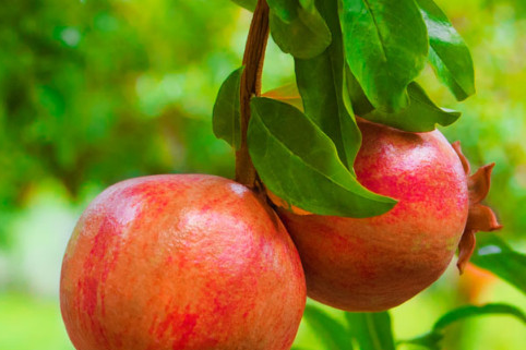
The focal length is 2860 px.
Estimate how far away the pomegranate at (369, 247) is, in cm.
92.9
